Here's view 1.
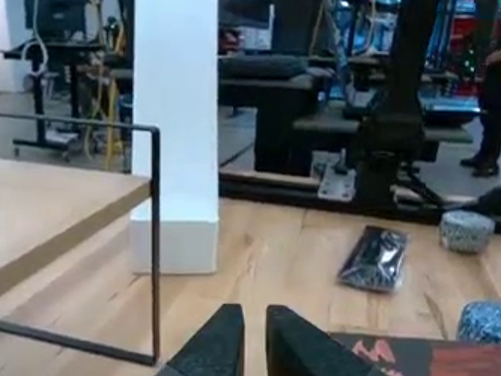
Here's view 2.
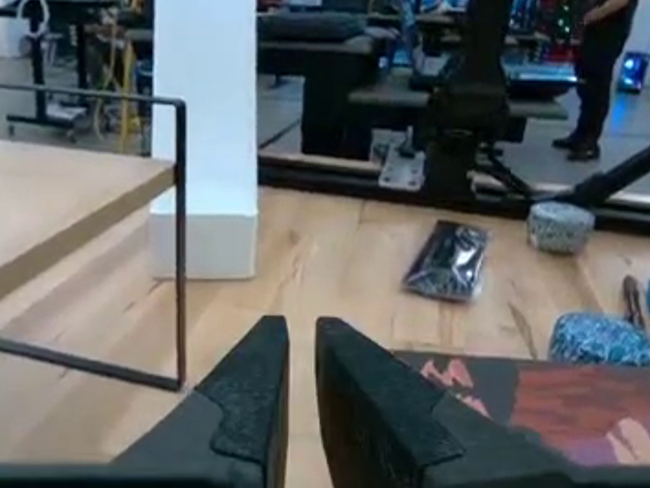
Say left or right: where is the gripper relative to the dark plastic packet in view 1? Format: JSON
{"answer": "left"}
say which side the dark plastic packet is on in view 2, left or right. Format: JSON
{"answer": "right"}
